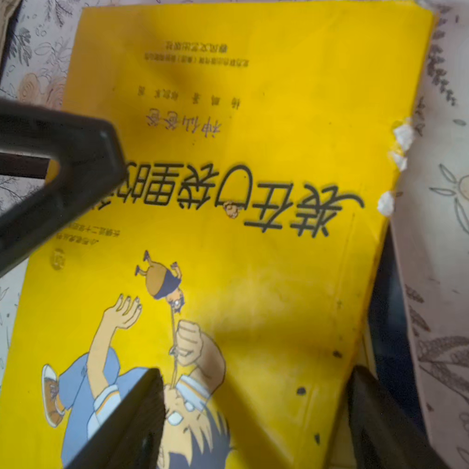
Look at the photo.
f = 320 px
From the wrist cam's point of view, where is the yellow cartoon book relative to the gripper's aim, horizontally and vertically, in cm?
1.4 cm to the left, 2.0 cm up
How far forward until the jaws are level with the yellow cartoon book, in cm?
2.4 cm
